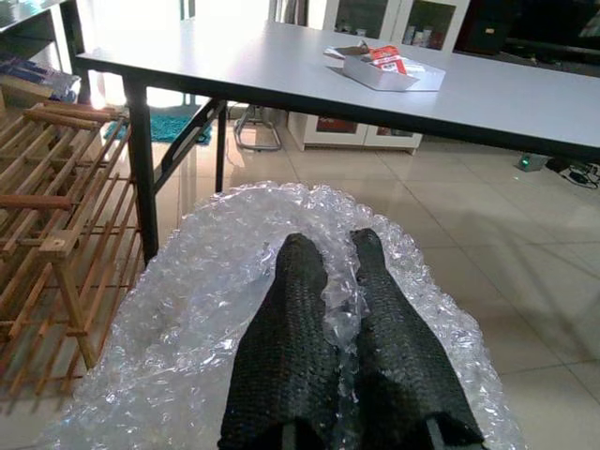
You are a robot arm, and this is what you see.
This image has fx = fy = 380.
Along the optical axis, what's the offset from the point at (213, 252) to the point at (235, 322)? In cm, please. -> Approximately -2.1 centimeters.
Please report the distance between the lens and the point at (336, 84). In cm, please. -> Approximately 58.3 centimeters.
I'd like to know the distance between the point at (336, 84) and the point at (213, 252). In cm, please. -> Approximately 51.9 centimeters.
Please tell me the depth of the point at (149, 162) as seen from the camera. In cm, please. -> Approximately 65.8 centimeters.
